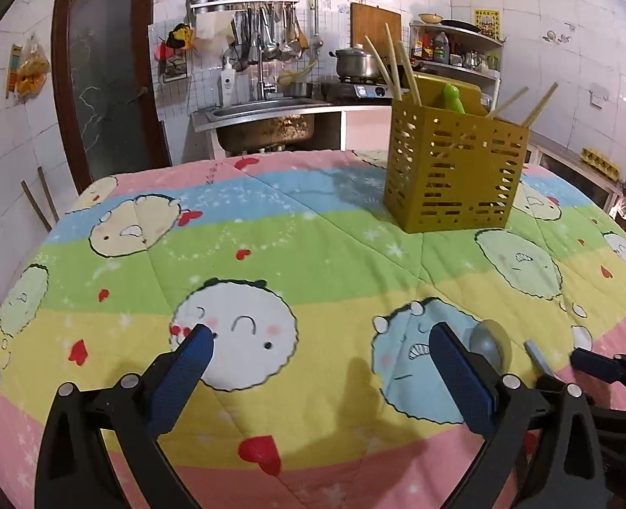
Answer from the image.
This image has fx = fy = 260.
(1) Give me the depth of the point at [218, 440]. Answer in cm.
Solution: roughly 11.4 cm
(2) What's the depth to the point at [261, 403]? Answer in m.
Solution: roughly 0.135 m
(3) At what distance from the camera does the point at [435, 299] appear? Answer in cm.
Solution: roughly 19.0 cm
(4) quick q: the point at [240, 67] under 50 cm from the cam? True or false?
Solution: false
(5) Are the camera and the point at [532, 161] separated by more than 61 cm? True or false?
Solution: true
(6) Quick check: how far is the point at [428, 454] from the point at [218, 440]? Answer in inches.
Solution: roughly 4.6 in
